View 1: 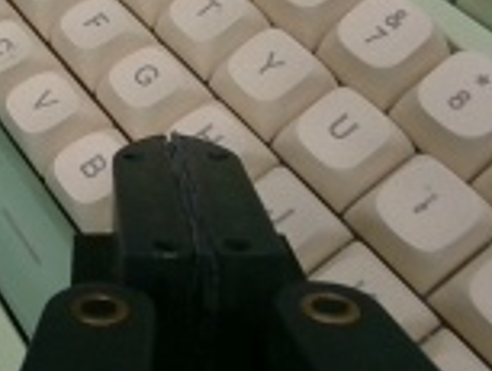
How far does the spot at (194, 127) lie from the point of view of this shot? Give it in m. 0.130 metres
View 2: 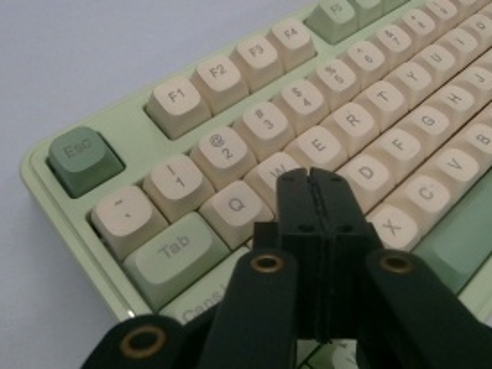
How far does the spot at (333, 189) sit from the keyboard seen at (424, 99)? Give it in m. 0.098 metres
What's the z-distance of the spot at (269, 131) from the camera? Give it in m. 0.138 metres
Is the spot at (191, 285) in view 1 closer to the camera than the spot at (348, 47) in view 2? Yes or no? Yes
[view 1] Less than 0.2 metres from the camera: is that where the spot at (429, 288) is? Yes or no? Yes
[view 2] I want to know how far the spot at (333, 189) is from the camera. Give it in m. 0.089 metres
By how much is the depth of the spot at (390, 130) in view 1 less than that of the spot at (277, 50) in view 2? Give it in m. 0.033 metres
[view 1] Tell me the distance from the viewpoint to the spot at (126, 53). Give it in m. 0.140 metres
